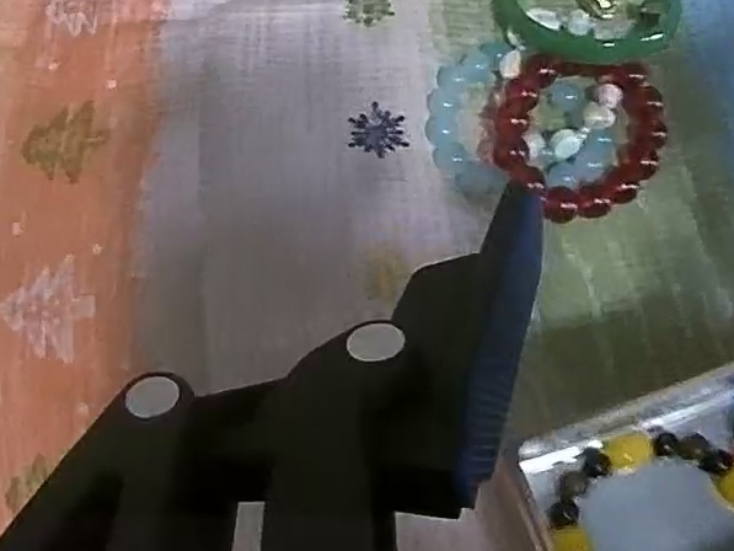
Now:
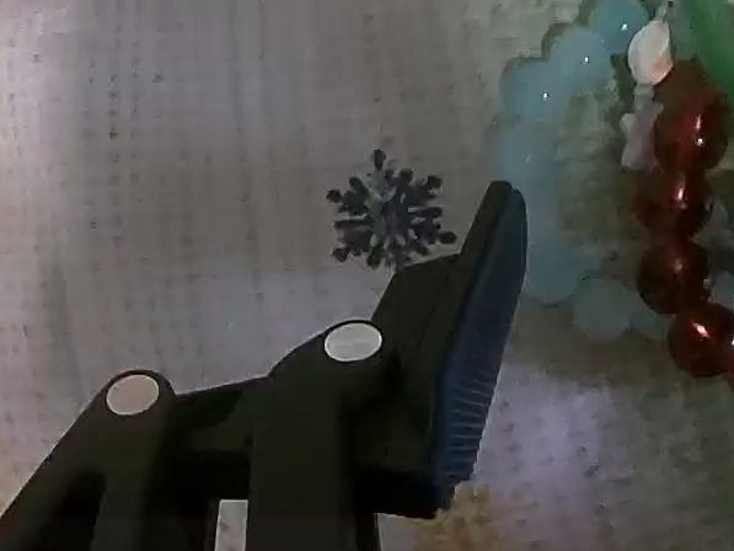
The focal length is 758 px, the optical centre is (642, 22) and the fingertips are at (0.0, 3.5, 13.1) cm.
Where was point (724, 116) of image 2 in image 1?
[540, 112]
